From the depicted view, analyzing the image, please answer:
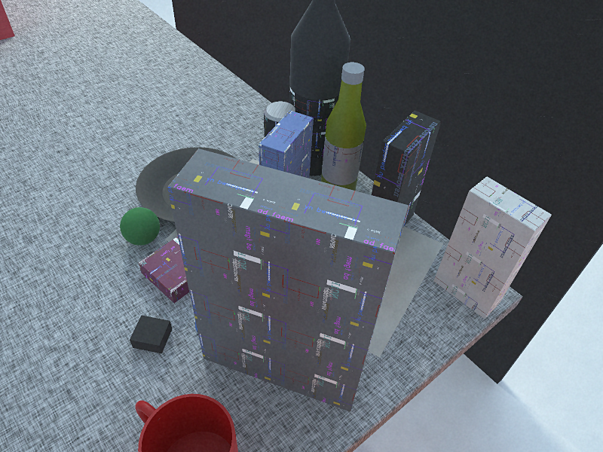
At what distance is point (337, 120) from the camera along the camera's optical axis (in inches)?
28.85

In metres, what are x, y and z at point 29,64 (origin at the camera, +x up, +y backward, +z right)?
(0.350, -1.089, -0.589)

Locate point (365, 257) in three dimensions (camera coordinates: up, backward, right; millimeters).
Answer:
(-25, -395, 50)

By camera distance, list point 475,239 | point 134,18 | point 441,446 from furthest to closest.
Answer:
point 134,18, point 441,446, point 475,239

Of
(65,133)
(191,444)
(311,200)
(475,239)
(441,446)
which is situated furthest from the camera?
(441,446)

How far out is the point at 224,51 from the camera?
5.332 ft

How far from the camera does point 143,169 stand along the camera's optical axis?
84.3cm

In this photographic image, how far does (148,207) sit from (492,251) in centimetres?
50.7

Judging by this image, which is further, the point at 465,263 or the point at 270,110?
the point at 270,110

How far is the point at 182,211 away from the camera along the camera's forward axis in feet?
1.427

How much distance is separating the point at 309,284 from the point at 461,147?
699 millimetres

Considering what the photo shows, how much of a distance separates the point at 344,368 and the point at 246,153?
0.501 metres

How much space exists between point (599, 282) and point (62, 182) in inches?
58.85

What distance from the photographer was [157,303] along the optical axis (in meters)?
0.691

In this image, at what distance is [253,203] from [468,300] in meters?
0.416

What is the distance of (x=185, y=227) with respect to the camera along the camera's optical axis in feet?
1.476

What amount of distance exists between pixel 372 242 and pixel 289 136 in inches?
12.64

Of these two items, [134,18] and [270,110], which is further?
[134,18]

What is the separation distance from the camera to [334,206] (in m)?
0.411

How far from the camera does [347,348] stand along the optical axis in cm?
50.0

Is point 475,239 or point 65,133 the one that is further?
point 65,133

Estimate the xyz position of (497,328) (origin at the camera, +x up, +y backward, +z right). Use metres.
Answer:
(-0.242, -1.193, 0.464)

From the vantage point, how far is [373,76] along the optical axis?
1139mm
